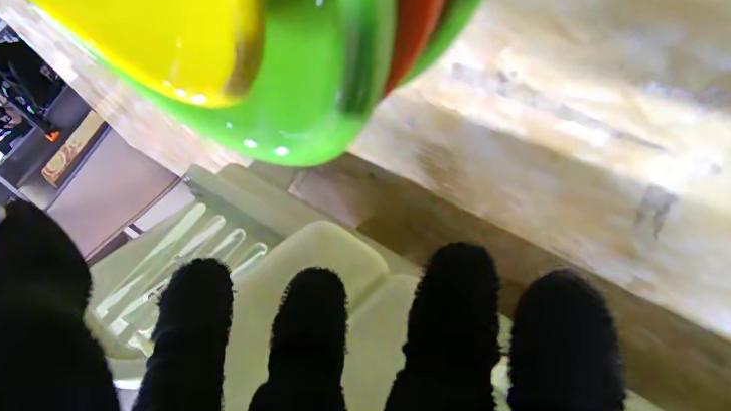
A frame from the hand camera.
(1) How far is point 643,198 located from point 170,188? Use millimeters. A rough figure will do.
Solution: 796 millimetres
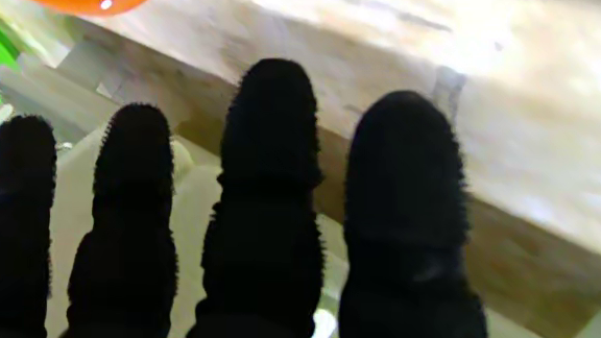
(2) How far is point 255,18 located from point 522,158? Use millimeters. A rough figure will do.
Solution: 104 millimetres
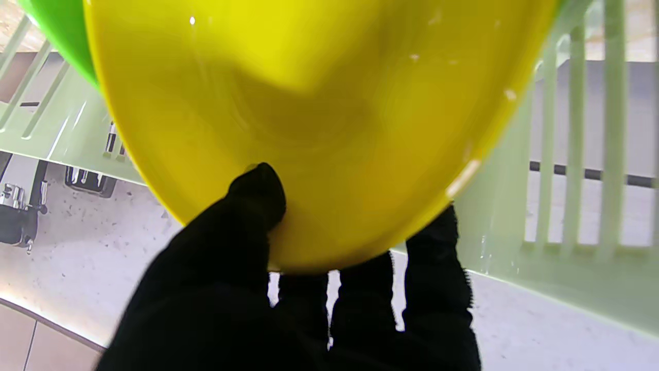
(3) How far is point 66,122 located from point 159,228? Use millimeters. A rough figure will do.
Solution: 160 millimetres
